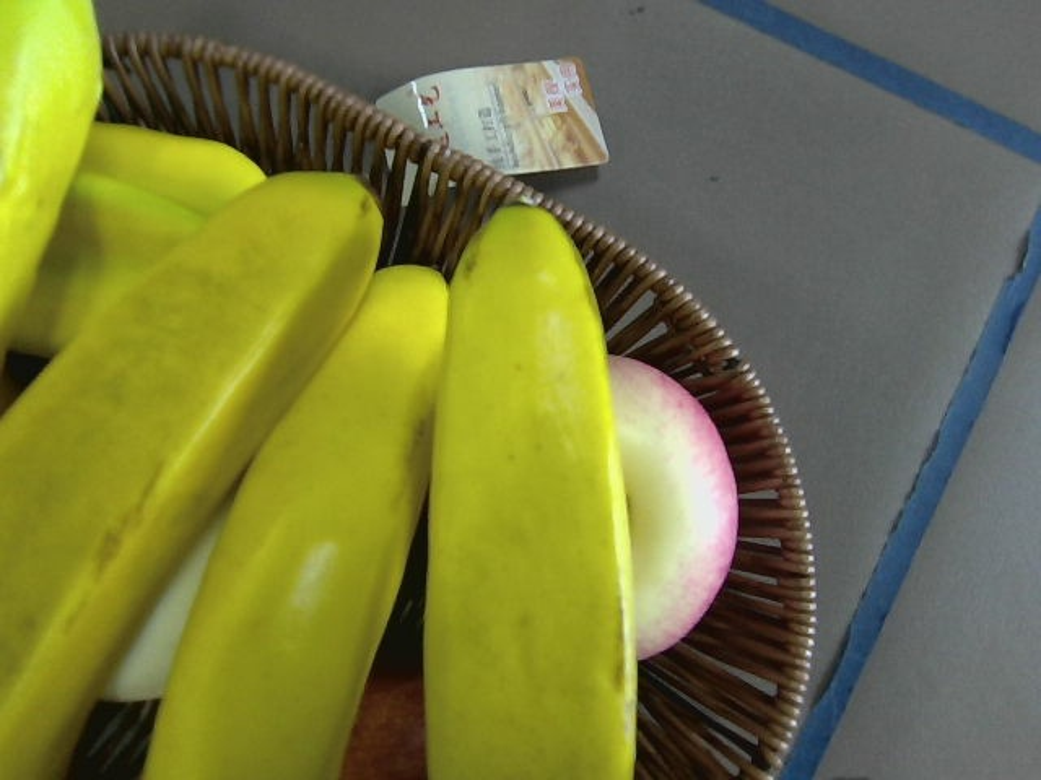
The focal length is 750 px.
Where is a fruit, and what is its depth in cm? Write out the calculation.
Pixel: (680, 488)
Endpoints: (667, 375), (692, 626)
Span in the image = √((692 - 667)² + (626 - 375)²) = 252 px
Real span ≈ 6.1 cm
Depth = focal length × real span / span in the image = 750 × 6.1 / 252 = 18.2 cm
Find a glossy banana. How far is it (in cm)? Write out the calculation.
Pixel: (529, 650)
Endpoints: (431, 492), (622, 492)
Span in the image = 622 - 431 = 191 px
Real span ≈ 3.5 cm
Depth = focal length × real span / span in the image = 750 × 3.5 / 191 = 13.7 cm
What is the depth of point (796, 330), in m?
0.25
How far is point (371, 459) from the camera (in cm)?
15.6
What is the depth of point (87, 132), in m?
0.17
